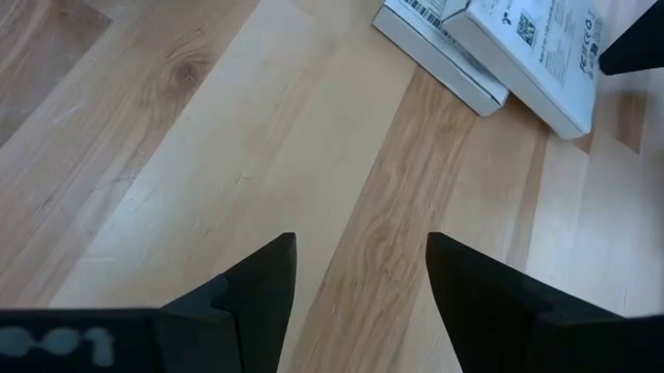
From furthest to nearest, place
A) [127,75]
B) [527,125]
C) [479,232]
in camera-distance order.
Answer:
[527,125] > [479,232] > [127,75]

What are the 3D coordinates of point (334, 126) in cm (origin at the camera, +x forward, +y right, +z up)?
(16.4, 0.0, 3.1)

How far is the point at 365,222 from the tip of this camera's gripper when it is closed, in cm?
5.0

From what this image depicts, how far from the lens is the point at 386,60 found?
0.600 feet

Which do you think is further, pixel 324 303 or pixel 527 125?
pixel 527 125

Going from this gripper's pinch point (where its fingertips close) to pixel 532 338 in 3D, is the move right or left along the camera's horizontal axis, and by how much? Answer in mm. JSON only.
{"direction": "right", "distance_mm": 25}

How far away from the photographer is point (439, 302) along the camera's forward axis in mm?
97

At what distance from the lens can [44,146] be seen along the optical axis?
12.4 cm

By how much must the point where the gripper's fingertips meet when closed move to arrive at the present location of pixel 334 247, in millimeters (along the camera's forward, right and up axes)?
(42, -10, -7)

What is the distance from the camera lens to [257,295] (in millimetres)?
69

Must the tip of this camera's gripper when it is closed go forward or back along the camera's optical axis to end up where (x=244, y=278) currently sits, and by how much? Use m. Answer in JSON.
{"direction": "back", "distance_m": 0.036}

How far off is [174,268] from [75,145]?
6.1cm

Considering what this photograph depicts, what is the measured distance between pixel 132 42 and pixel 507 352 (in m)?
0.17

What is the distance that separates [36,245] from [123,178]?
0.116 feet

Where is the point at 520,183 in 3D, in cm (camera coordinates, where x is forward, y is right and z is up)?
(19.5, 10.9, 0.4)

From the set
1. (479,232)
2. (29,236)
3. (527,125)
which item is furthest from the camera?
(527,125)

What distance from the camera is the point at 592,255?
0.20 metres

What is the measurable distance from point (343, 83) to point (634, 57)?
17.6 centimetres

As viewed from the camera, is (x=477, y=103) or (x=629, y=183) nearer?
(x=477, y=103)

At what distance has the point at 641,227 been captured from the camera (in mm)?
221

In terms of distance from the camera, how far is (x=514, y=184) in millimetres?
193

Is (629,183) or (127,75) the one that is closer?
(127,75)

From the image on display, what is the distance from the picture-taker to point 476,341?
0.08 meters

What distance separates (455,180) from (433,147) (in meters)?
0.02

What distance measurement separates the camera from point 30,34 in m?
0.13

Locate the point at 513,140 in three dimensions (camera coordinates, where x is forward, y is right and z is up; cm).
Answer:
(20.0, 10.7, 3.0)

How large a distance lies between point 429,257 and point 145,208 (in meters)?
0.11
